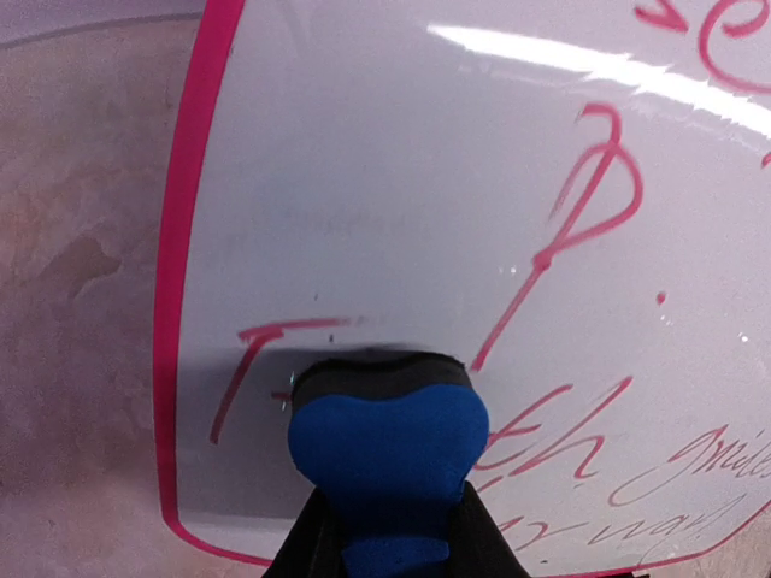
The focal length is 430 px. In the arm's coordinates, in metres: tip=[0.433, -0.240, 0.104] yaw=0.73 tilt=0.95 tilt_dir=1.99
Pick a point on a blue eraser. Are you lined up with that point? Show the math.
Blue eraser: at (389, 438)
Where the gripper would land if lowered straight down: (391, 500)
Offset right in the image ≈ -0.010 m
Offset up in the image ≈ 0.013 m
Image right, in the arm's axes = (cos(yaw), sin(yaw)) = (cos(0.73), sin(0.73)) = (0.745, 0.667)
Image up, in the arm's axes = (-sin(yaw), cos(yaw)) = (-0.667, 0.745)
Move = offset right × image right + offset up × image up = -0.010 × (0.745, 0.667) + 0.013 × (-0.667, 0.745) = (-0.016, 0.003) m
Target = tip + move = (0.433, -0.240) + (-0.016, 0.003) = (0.417, -0.237) m
Length of the move = √((-0.016)² + 0.003²) = 0.016 m
Lined up (within 0.02 m)? 0.016 < 0.02, so yes
